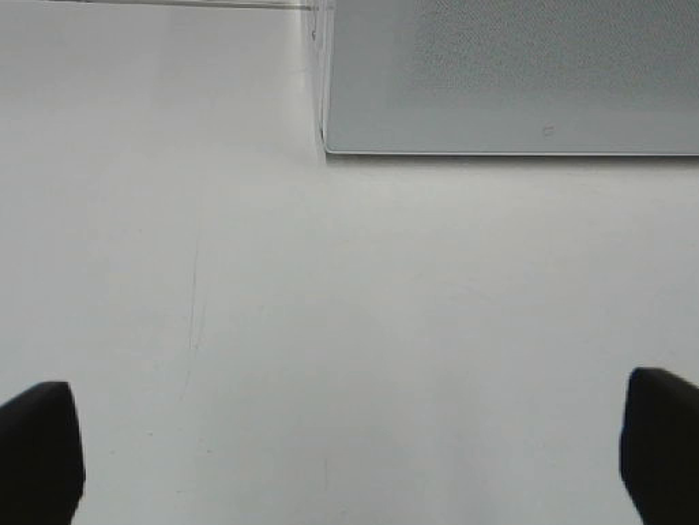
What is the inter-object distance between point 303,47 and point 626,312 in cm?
38.8

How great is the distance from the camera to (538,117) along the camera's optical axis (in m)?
0.527

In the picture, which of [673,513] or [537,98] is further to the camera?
[537,98]

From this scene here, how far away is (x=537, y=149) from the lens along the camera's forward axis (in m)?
0.555

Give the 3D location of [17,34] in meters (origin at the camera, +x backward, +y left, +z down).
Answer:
(-0.638, 0.318, -0.218)

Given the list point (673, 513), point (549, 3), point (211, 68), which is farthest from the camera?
point (211, 68)

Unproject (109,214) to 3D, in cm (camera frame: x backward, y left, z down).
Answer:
(-50.8, 18.1, -3.6)

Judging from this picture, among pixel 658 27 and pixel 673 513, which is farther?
pixel 658 27

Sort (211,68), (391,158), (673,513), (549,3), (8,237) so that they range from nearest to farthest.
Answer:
1. (673,513)
2. (549,3)
3. (8,237)
4. (391,158)
5. (211,68)

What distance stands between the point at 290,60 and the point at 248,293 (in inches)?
10.86

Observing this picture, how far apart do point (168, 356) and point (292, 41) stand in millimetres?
364

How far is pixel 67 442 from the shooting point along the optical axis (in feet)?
0.379

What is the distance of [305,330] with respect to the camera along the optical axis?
456 mm

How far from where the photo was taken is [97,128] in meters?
0.565

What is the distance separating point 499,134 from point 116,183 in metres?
0.307

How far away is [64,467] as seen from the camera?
0.114 meters

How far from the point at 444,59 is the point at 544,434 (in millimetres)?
261

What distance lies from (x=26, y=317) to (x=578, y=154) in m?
0.440

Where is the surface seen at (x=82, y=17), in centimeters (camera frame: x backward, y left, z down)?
(-66.3, 26.6, -24.4)

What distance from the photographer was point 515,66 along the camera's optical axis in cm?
48.6

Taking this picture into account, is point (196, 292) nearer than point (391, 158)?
Yes

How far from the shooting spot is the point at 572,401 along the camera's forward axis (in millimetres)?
437

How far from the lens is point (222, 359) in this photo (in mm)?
439
